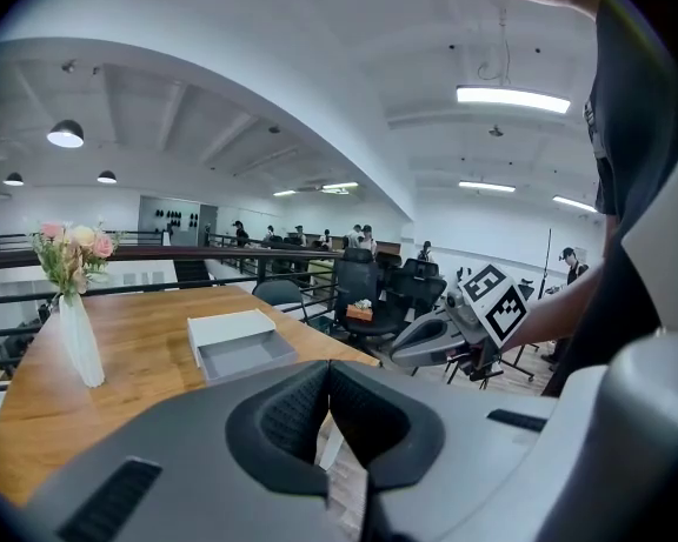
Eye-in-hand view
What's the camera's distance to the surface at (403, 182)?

Looks like 4159 millimeters.

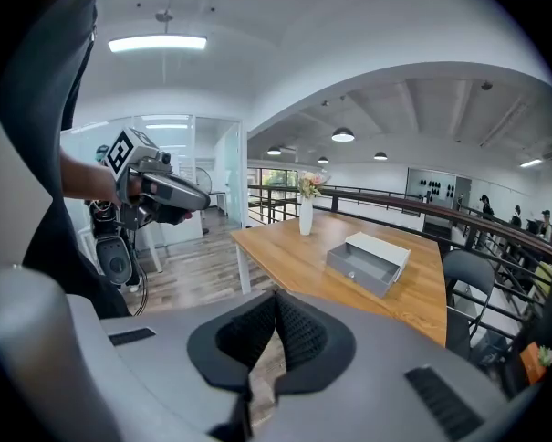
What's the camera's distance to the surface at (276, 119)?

Looks like 2162 millimeters.

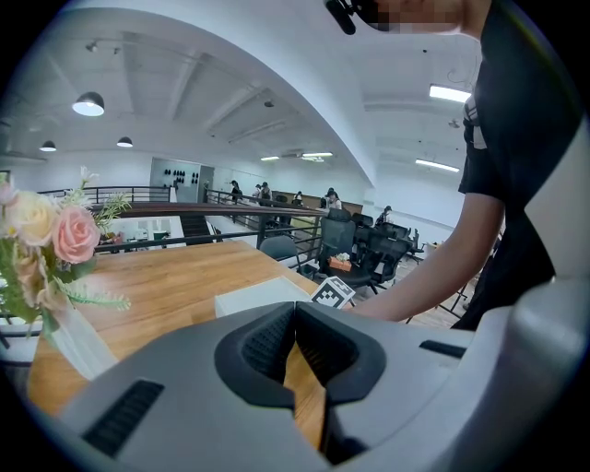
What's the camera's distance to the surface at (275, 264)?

Looks like 767 millimeters.

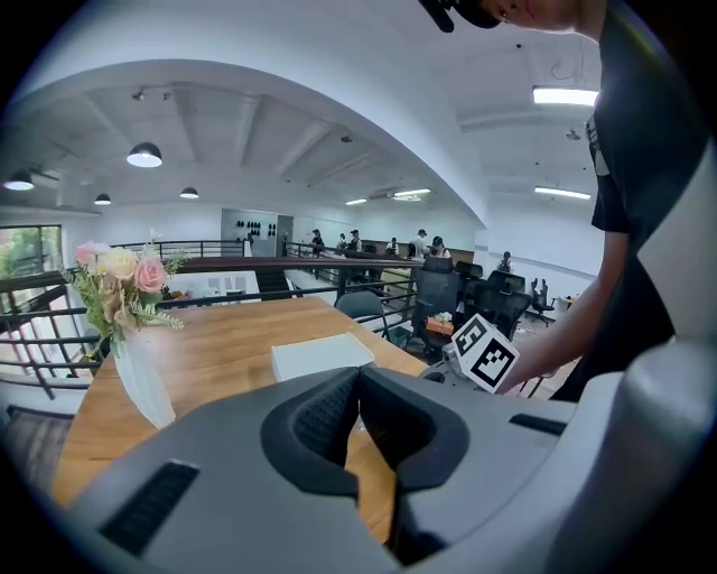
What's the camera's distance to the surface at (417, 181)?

Looks like 4739 millimeters.

